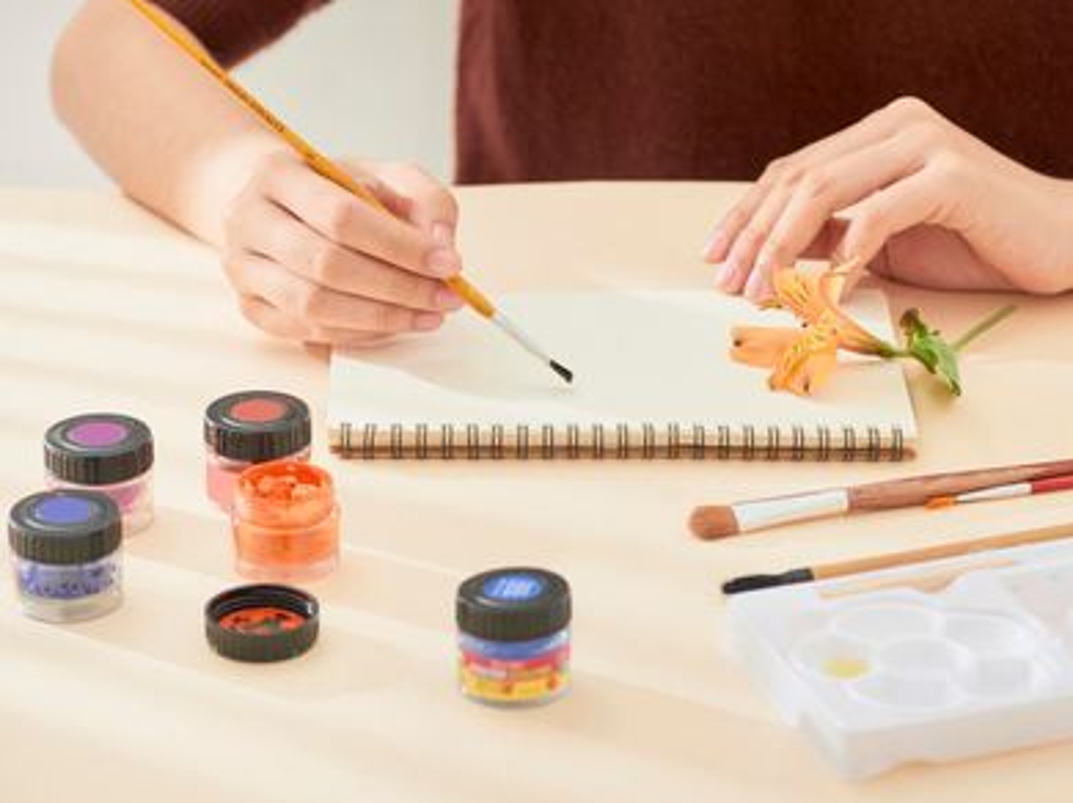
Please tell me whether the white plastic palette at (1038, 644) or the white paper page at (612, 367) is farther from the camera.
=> The white paper page lies farther out.
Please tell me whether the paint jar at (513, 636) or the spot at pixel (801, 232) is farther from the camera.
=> The spot at pixel (801, 232) lies farther out.
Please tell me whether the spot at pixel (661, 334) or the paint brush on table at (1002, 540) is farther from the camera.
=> The spot at pixel (661, 334) lies farther out.
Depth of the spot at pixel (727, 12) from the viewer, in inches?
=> Depth: 61.8 in.
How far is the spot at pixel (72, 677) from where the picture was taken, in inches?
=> Roughly 38.7 in.
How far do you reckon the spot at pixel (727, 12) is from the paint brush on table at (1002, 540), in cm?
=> The distance is about 56.0 cm.
